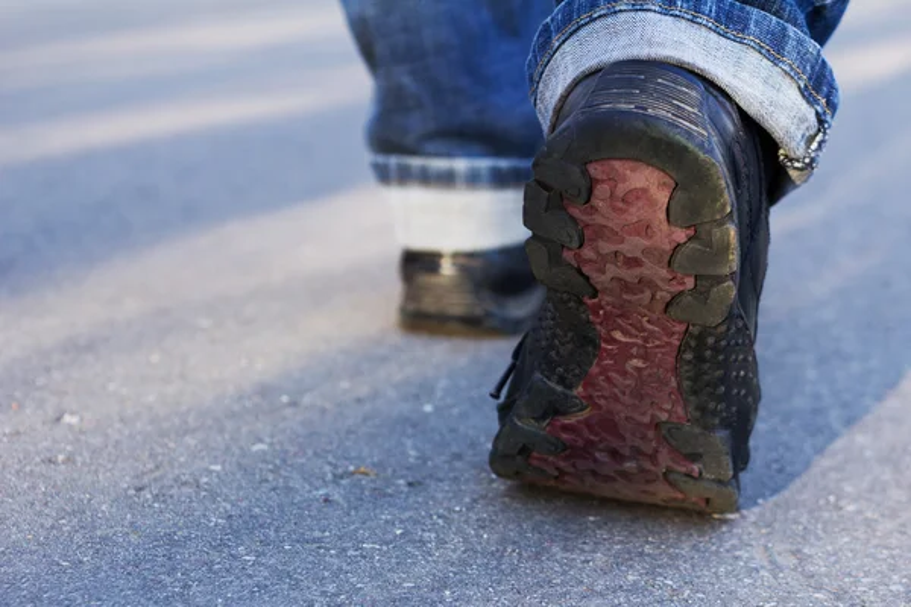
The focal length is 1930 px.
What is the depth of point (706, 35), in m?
0.889
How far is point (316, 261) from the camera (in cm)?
144.5
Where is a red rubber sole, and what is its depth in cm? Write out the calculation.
Pixel: (626, 342)
Edge pixels: (623, 496), (632, 163)
Apparent size = √((632 - 623)² + (496 - 163)²) = 333 px
Actual size ≈ 15.3 cm
Depth = focal length × actual size / apparent size = 1930 × 15.3 / 333 = 88.7 cm
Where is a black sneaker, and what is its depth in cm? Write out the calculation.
Pixel: (643, 295)
Edge pixels: (624, 498), (661, 64)
Apparent size = √((661 - 624)² + (498 - 64)²) = 436 px
Actual size ≈ 19.8 cm
Depth = focal length × actual size / apparent size = 1930 × 19.8 / 436 = 87.6 cm
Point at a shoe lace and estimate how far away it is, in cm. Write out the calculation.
Pixel: (509, 369)
Edge pixels: (494, 399), (527, 334)
Apparent size = √((527 - 494)² + (399 - 334)²) = 73 px
Actual size ≈ 3.7 cm
Depth = focal length × actual size / apparent size = 1930 × 3.7 / 73 = 97.8 cm
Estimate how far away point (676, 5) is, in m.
0.893
